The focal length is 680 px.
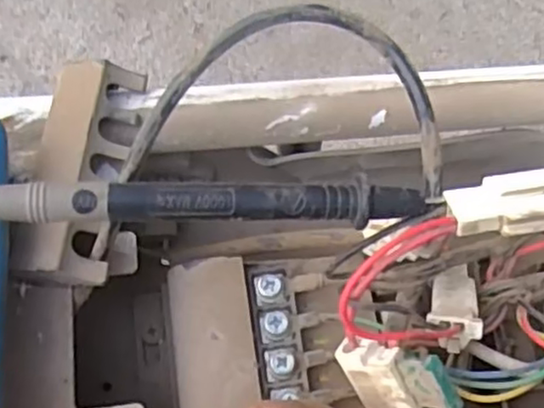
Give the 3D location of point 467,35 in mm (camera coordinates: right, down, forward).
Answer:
(218, -188, 752)

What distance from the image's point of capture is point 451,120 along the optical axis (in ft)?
0.795

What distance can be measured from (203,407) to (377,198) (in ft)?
0.305

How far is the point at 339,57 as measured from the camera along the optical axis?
2.470 ft

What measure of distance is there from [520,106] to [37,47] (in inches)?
25.09

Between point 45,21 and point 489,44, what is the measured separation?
49.5cm

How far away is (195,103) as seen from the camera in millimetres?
231

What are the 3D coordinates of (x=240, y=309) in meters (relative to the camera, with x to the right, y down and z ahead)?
(-0.010, 0.035, 0.228)

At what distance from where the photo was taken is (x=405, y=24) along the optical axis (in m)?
0.760

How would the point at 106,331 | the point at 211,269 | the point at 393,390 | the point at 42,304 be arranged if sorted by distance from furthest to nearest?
1. the point at 106,331
2. the point at 211,269
3. the point at 42,304
4. the point at 393,390

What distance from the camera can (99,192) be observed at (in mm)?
163

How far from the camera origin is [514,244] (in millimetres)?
206

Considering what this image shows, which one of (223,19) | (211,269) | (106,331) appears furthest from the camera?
(223,19)

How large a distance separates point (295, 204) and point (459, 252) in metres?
0.064

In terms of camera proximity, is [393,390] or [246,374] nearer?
[393,390]

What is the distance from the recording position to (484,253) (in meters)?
0.207

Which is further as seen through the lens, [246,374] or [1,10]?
[1,10]

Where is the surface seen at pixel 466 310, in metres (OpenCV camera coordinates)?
(0.058, 0.032, 0.201)

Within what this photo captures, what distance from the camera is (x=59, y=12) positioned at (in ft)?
2.519

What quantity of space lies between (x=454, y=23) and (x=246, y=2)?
0.235 m

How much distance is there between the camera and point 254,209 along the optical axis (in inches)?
6.69

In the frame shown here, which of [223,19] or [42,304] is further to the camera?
[223,19]

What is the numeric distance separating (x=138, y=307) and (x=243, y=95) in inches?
3.64
